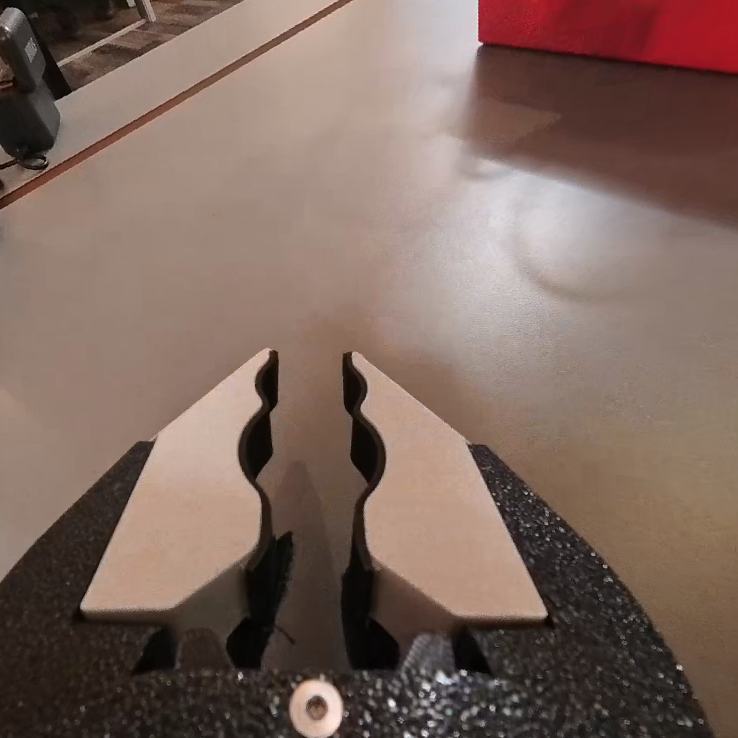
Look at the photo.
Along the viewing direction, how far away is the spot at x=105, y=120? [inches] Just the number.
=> 16.9
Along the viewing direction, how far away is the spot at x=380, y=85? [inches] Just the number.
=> 15.4
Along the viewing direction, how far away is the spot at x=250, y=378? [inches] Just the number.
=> 4.4
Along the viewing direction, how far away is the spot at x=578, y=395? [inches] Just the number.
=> 7.5
